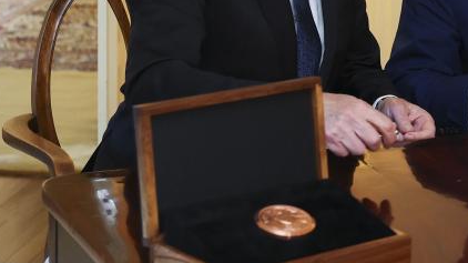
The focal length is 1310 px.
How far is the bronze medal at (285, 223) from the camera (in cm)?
164.3
